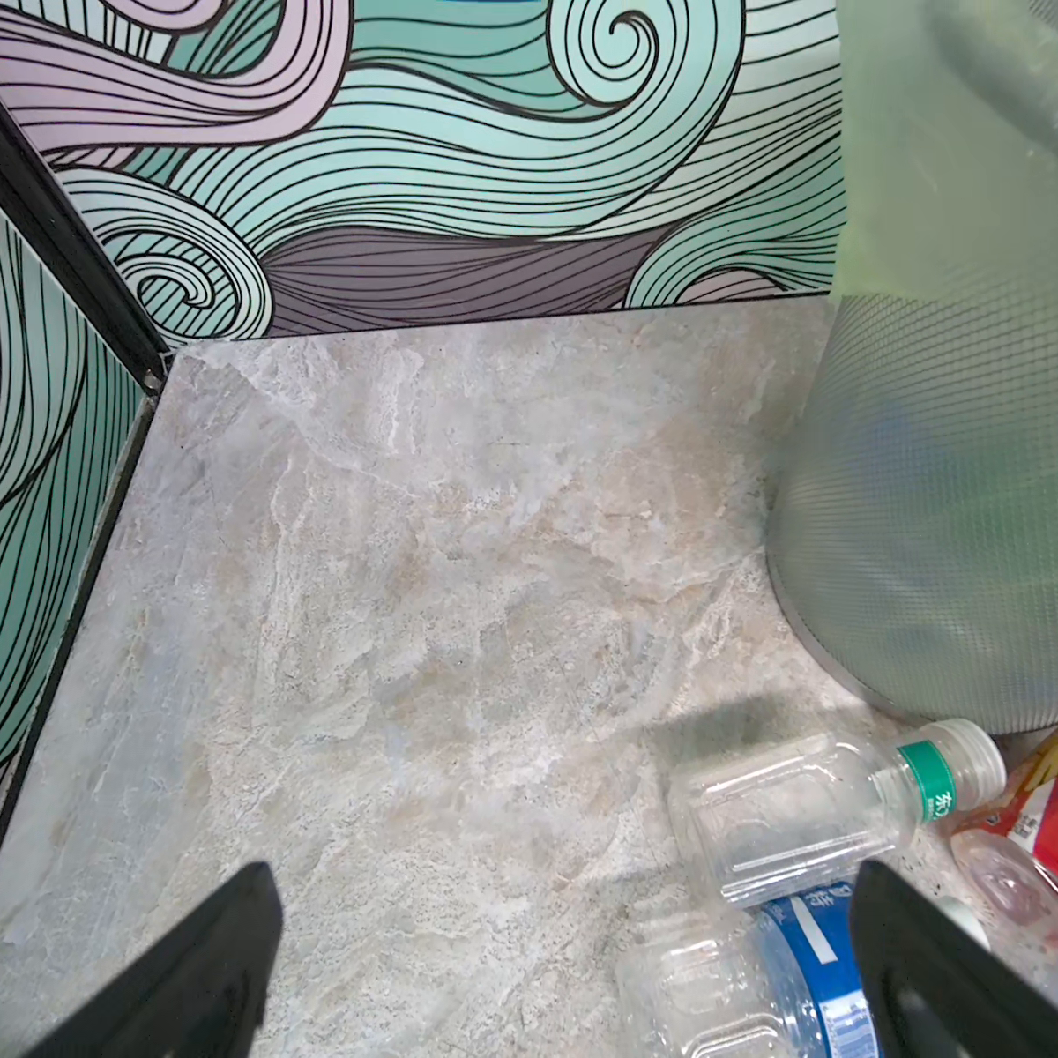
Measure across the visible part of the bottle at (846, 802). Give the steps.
True span ≈ 16.2 cm
Edge pixels: (680, 849), (1000, 759)
Span in the image = √((1000 − 680)² + (849 − 759)²) = 332 px
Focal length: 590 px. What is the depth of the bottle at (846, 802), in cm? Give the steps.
Distance from the camera = focal length × true span ÷ span in the image = 590 × 16.2 ÷ 332 = 28.8 cm
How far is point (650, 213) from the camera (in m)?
0.49
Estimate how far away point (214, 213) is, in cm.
46.3
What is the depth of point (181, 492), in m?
0.44
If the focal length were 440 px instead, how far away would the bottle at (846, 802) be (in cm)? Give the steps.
Distance from the camera = focal length × true span ÷ span in the image = 440 × 16.2 ÷ 332 = 21.5 cm
